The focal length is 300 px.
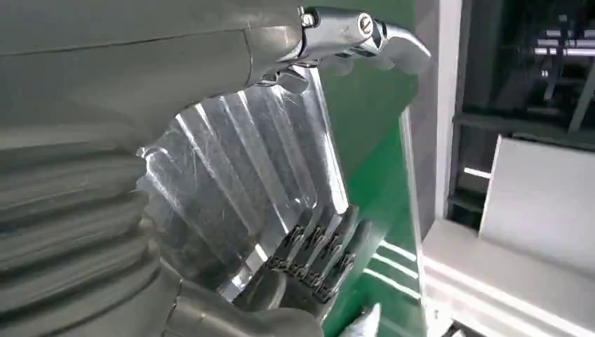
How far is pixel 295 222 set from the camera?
14.71 inches

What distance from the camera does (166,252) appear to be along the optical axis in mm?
249

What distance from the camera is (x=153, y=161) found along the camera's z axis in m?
0.22
